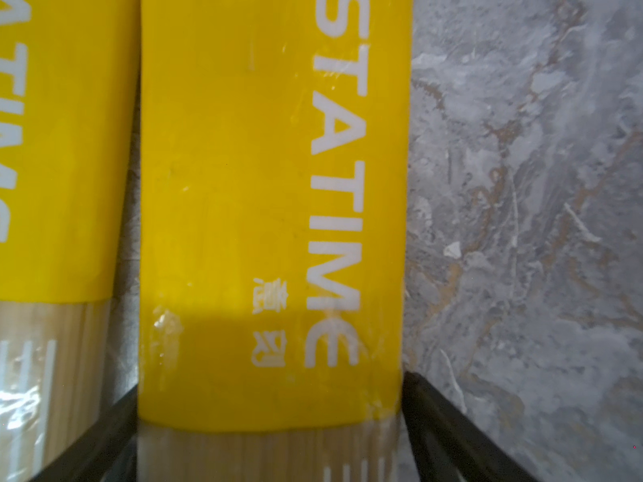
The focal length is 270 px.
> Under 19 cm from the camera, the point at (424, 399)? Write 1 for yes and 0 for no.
1
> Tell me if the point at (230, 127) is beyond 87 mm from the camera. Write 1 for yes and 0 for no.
0
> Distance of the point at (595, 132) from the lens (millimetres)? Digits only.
113
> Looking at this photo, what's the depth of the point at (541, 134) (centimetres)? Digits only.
11.1
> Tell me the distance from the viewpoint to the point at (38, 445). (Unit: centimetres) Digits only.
7.2
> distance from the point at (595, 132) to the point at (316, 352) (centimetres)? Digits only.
12.6
